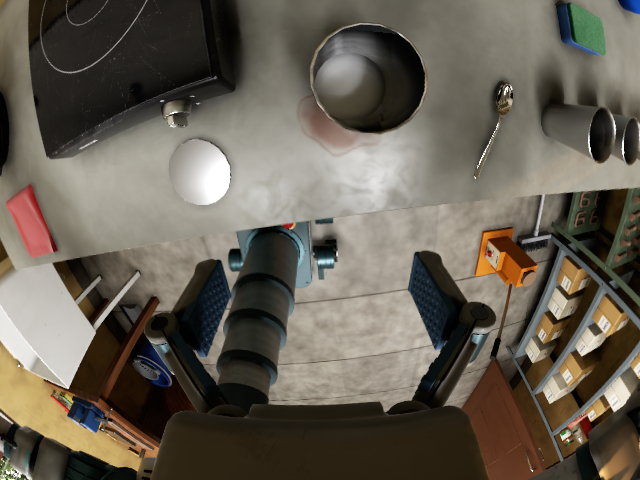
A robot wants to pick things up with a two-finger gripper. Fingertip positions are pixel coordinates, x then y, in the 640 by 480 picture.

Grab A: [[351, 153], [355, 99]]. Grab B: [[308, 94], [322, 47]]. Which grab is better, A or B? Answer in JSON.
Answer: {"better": "A", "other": "too_narrow"}

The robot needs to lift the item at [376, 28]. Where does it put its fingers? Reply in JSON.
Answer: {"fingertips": [[332, 24], [348, 52]]}

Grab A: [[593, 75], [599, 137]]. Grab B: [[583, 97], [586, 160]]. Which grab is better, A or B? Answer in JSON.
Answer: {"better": "B", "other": "finger_hits_object"}

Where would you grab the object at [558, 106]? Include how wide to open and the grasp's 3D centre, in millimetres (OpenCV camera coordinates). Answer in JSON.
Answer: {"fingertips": [[581, 162], [588, 97]], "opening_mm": 90, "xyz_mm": [342, -141, 201]}

